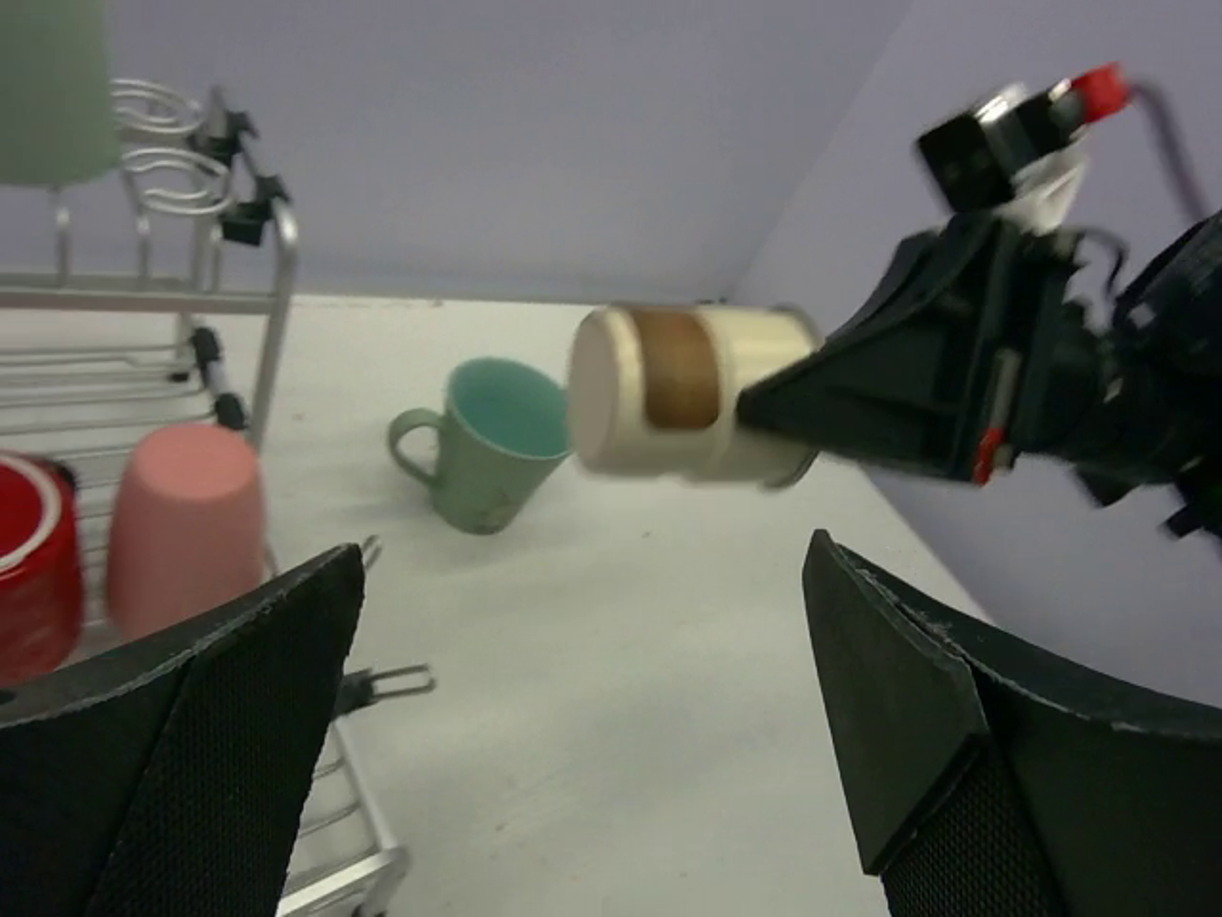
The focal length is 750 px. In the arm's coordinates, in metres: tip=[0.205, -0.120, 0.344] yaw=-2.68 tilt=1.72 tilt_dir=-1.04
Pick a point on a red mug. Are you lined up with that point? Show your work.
Red mug: pixel (41, 549)
Going straight down, the gripper lands: below the picture
Error right in the picture ≈ -0.166 m
Error up in the picture ≈ 0.120 m
Picture right, in the arm's axes = (cos(yaw), sin(yaw)) = (cos(-2.68), sin(-2.68)) = (-0.895, -0.445)
Picture up, in the arm's axes = (-sin(yaw), cos(yaw)) = (0.445, -0.895)
Move = error right × picture right + error up × picture up = -0.166 × (-0.895, -0.445) + 0.120 × (0.445, -0.895) = (0.202, -0.034) m
Goal = tip + move = (0.205, -0.120) + (0.202, -0.034) = (0.407, -0.154) m
Length of the move = √(0.202² + (-0.034)²) = 0.205 m
Lined up (within 0.02 m)? 0.205 ≥ 0.02, so no
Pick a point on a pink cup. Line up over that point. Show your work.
Pink cup: pixel (188, 526)
Going straight down, the gripper lands: below the picture
Error right in the picture ≈ -0.119 m
Error up in the picture ≈ 0.146 m
Picture right, in the arm's axes = (cos(yaw), sin(yaw)) = (cos(-2.68), sin(-2.68)) = (-0.895, -0.445)
Picture up, in the arm's axes = (-sin(yaw), cos(yaw)) = (0.445, -0.895)
Move = error right × picture right + error up × picture up = -0.119 × (-0.895, -0.445) + 0.146 × (0.445, -0.895) = (0.171, -0.078) m
Goal = tip + move = (0.205, -0.120) + (0.171, -0.078) = (0.376, -0.198) m
Length of the move = √(0.171² + (-0.078)²) = 0.188 m
Already lined up (within 0.02 m)? 0.188 ≥ 0.02, so no
